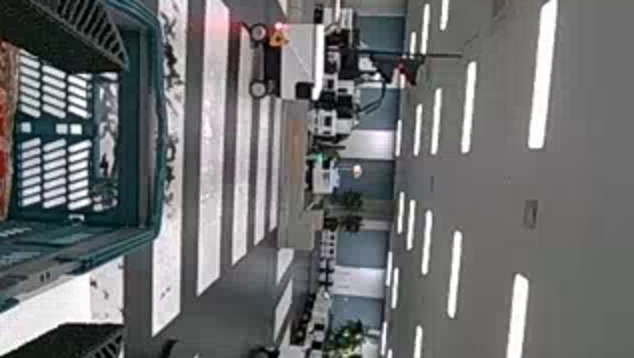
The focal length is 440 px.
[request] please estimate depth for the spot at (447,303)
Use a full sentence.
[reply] The z-distance from the camera to the spot at (447,303) is 6.69 m.
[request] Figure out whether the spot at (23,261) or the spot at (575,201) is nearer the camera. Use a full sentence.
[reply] For the spot at (575,201) versus the spot at (23,261), closer to the camera is the spot at (23,261).
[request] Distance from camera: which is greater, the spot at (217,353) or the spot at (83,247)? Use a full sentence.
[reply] Of the spot at (217,353) and the spot at (83,247), the camera is farther from the spot at (217,353).
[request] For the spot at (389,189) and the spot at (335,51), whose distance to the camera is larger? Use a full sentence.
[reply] Of the two, the spot at (389,189) and the spot at (335,51), the farther is the spot at (389,189).
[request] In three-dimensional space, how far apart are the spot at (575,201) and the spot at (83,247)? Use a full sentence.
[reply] The spot at (575,201) and the spot at (83,247) sit about 3.57 m from each other.
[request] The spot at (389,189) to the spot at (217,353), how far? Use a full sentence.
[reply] Measured point to point, the spot at (389,189) and the spot at (217,353) are 10.90 m apart.
